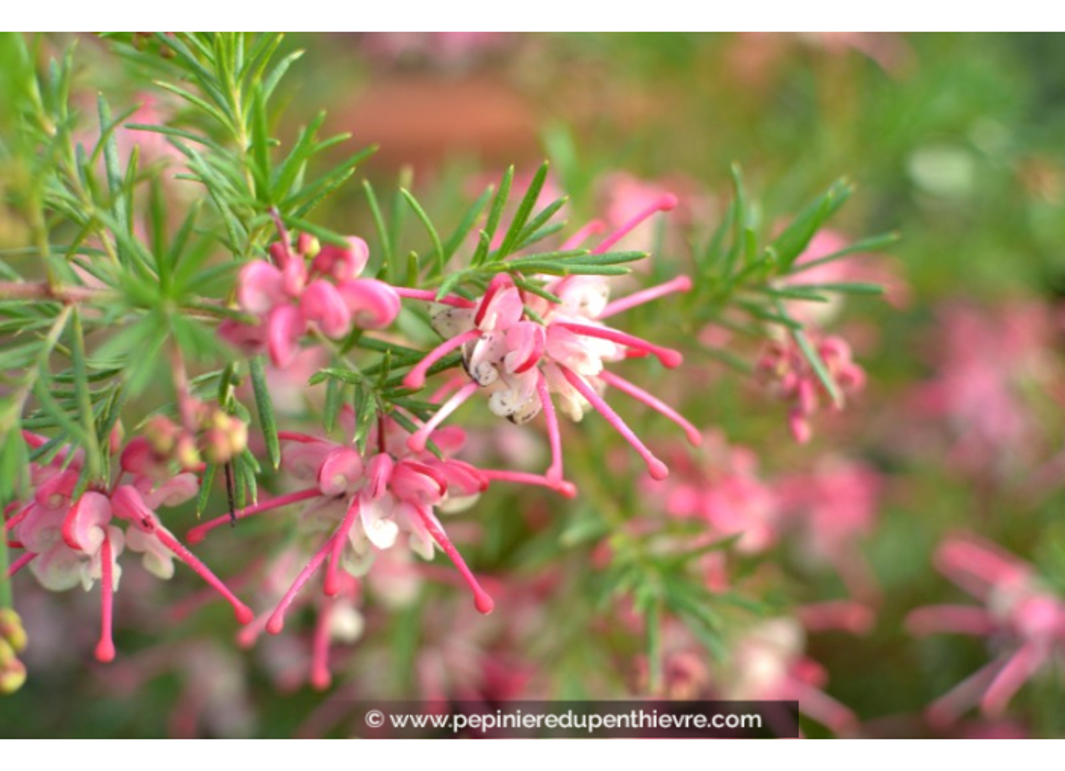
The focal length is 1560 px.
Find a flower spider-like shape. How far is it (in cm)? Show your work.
Pixel: (374, 505)
Opposite edges: (189, 538), (537, 478)
Apparent size = sqrt((537 - 189)**2 + (538 - 478)**2) = 353 px
Real size ~ 4.0 cm
Distance from the camera = focal length * real size / apparent size = 1560 * 4.0 / 353 = 17.7 cm
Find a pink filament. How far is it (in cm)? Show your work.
Pixel: (250, 511)
Opposite edges: (186, 535), (318, 489)
Apparent size = sqrt((318 - 186)**2 + (535 - 489)**2) = 140 px
Real size ~ 1.6 cm
Distance from the camera = focal length * real size / apparent size = 1560 * 1.6 / 140 = 17.8 cm
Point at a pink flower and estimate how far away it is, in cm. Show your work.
Pixel: (548, 349)
Opposite edges: (406, 377), (678, 352)
Apparent size = sqrt((678 - 406)**2 + (377 - 352)**2) = 273 px
Real size ~ 3.0 cm
Distance from the camera = focal length * real size / apparent size = 1560 * 3.0 / 273 = 17.1 cm
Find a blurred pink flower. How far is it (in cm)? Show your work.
Pixel: (307, 298)
Opposite edges: (218, 327), (383, 281)
Apparent size = sqrt((383 - 218)**2 + (327 - 281)**2) = 171 px
Real size ~ 1.8 cm
Distance from the camera = focal length * real size / apparent size = 1560 * 1.8 / 171 = 16.4 cm
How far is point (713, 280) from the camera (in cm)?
21.8
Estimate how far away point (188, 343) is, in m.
0.15
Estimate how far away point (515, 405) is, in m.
0.17
